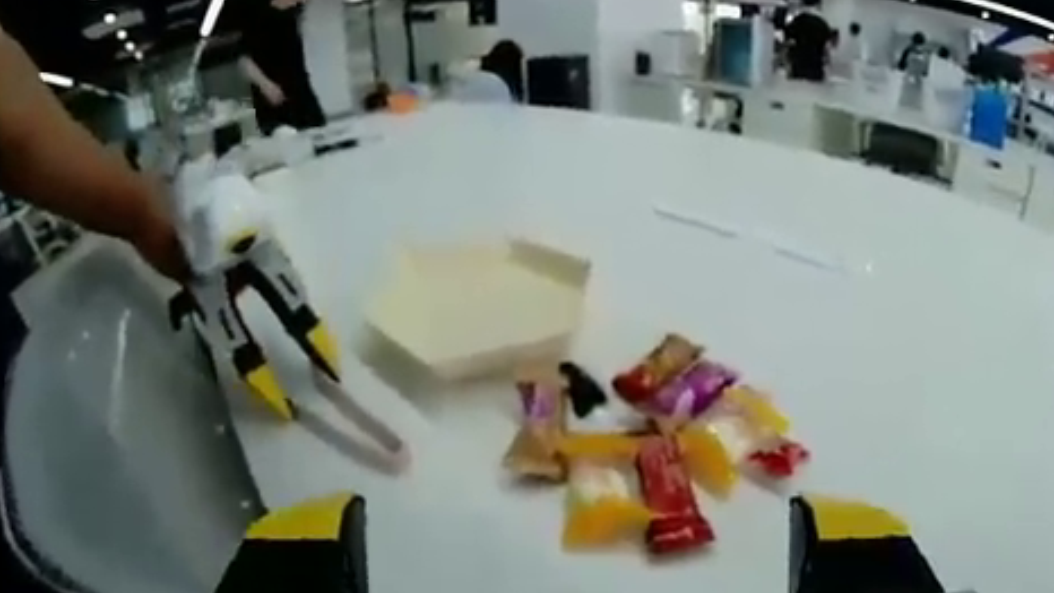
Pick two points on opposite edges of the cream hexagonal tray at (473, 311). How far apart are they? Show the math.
Real span ≈ 20.1 cm
Edge pixels: (367, 319), (581, 301)
Span in the image = sqrt((581 - 367)^2 + (319 - 301)^2) = 215 px
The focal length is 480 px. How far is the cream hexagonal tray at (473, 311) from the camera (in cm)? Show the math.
Depth = focal length * real span / span in the image = 480 * 20.1 / 215 = 44.9 cm
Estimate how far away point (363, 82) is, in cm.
557.1
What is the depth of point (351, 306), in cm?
47.1
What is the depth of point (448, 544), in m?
0.243
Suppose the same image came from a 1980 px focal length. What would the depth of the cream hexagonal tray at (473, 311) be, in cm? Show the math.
Depth = focal length * real span / span in the image = 1980 * 20.1 / 215 = 185.1 cm
